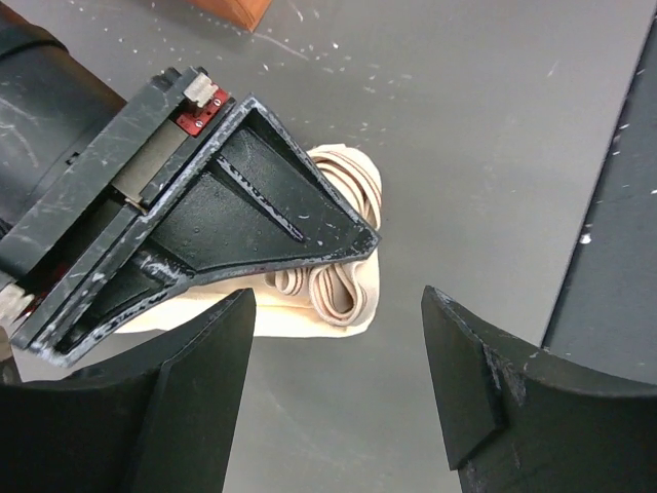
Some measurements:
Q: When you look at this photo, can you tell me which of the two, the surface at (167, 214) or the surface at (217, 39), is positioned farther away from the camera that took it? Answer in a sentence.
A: Comparing how far the surface at (167, 214) and the surface at (217, 39) are from the camera, the farther is the surface at (217, 39).
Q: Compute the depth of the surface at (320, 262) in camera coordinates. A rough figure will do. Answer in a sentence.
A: The camera depth at the surface at (320, 262) is 16 centimetres.
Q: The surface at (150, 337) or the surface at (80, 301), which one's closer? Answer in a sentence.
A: Between the surface at (80, 301) and the surface at (150, 337), the one more in the foreground is the surface at (80, 301).
